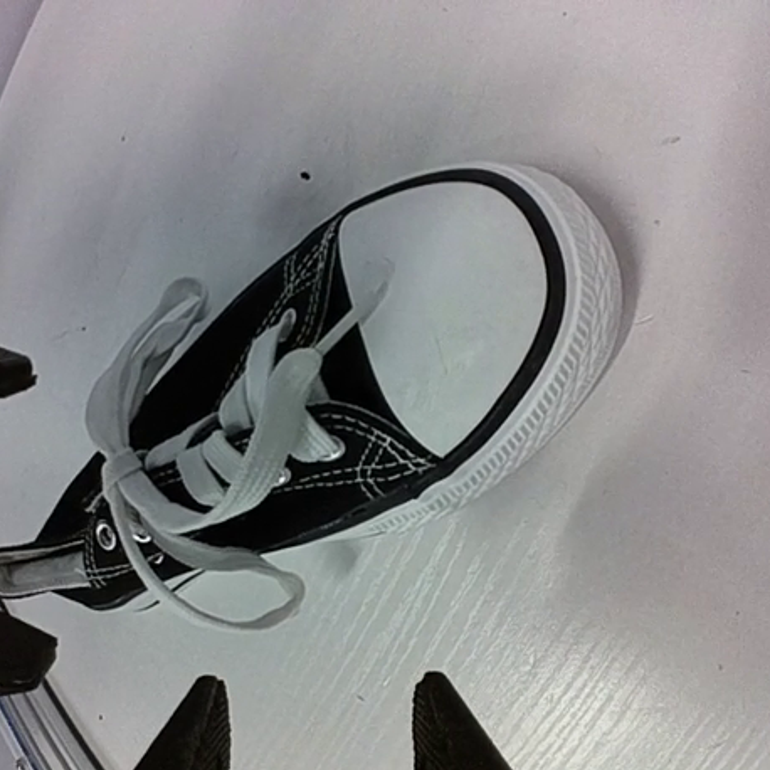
My fingers reach the white rubber sole at pixel (582, 348) once I move five centimetres to the right, five centimetres up and four centimetres forward.
The approach-axis offset between the TCP and the knot at pixel (123, 463) is seven centimetres.
The TCP, moving up or down in the tool frame to center on the shoe at pixel (404, 360), needs to go four centimetres up.
The sideways and vertical offset from the gripper's axis to the knot at pixel (123, 463) is six centimetres to the left and one centimetre up.
The distance between the camera and the shoe at pixel (404, 360) comes out to thirteen centimetres.
Aligning the TCP with the shoe at pixel (404, 360) requires a shift to the right.
